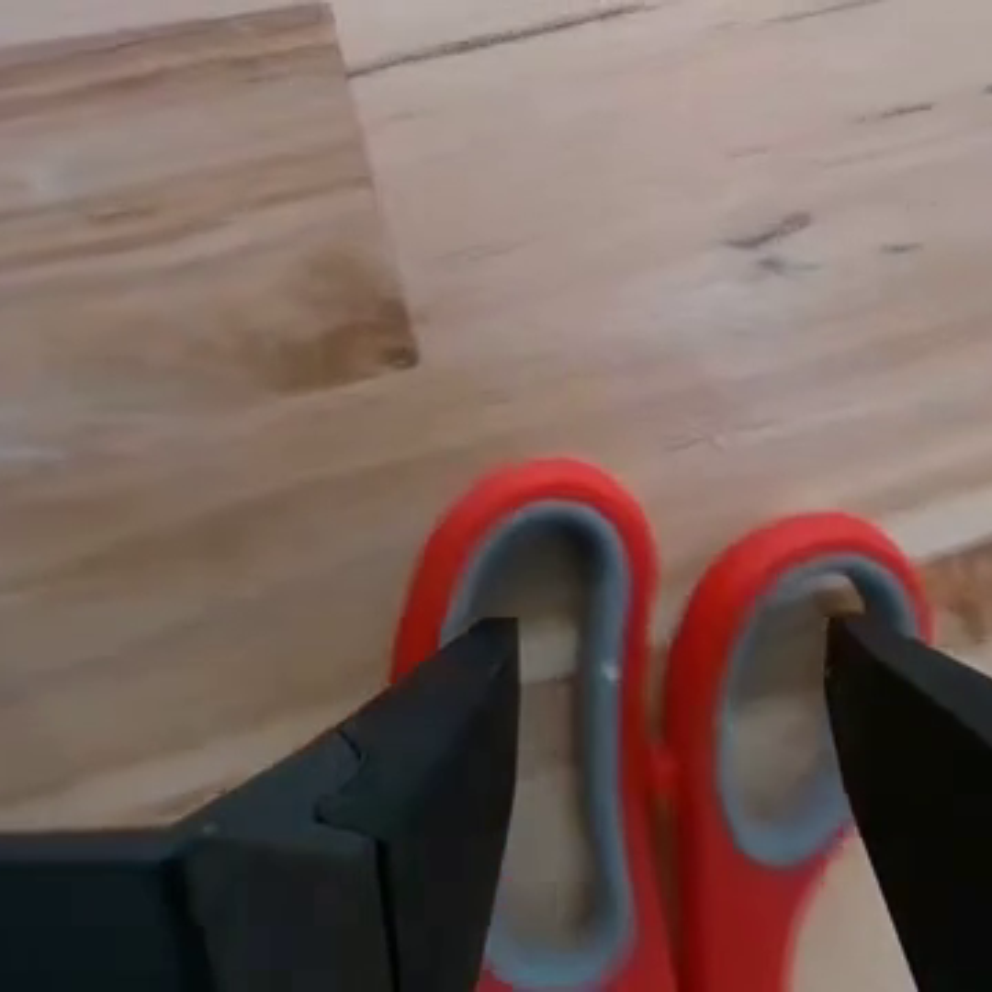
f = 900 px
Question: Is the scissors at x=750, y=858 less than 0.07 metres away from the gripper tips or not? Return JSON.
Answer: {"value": true}

